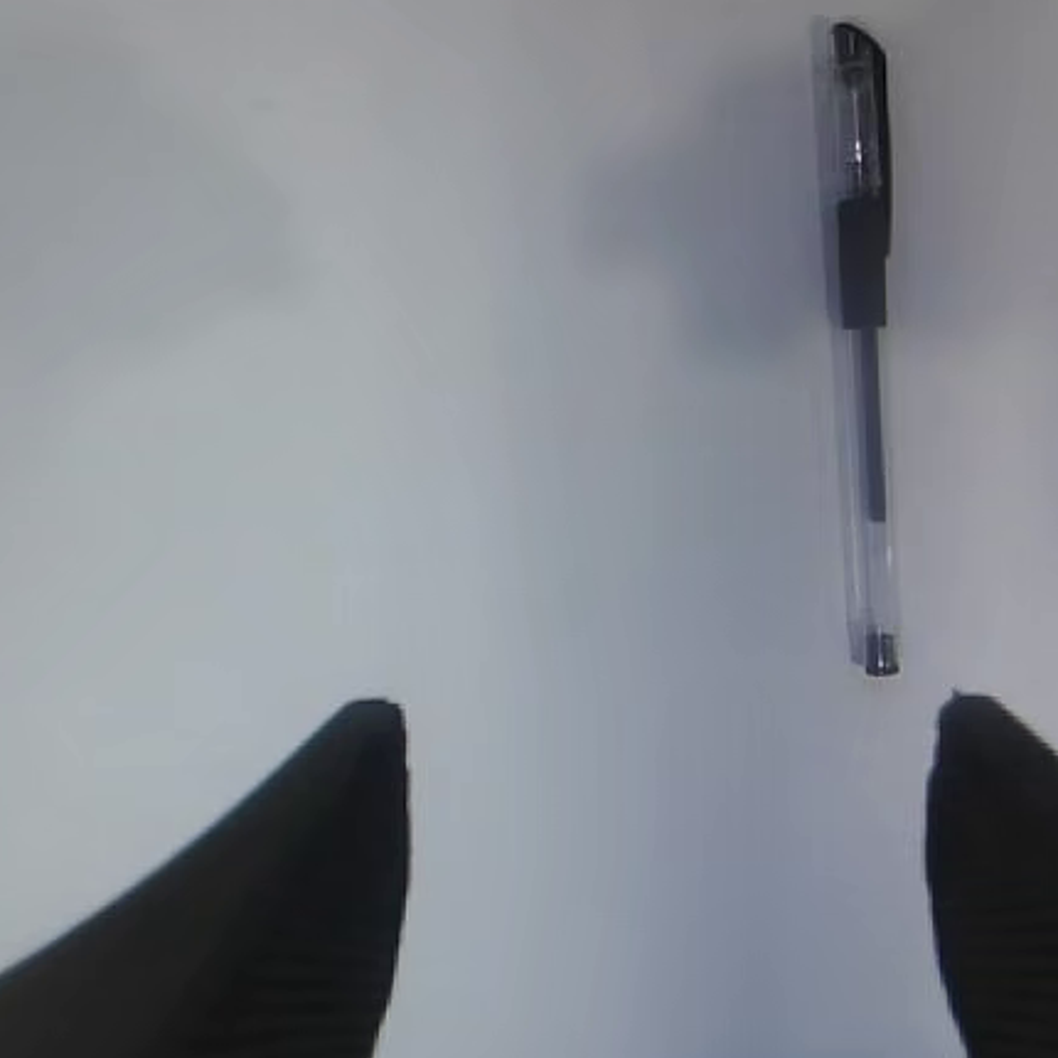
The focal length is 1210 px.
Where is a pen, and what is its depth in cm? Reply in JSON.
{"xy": [862, 217], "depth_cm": 27.9}
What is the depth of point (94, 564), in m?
0.26
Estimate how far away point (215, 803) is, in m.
0.27
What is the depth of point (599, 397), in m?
0.28
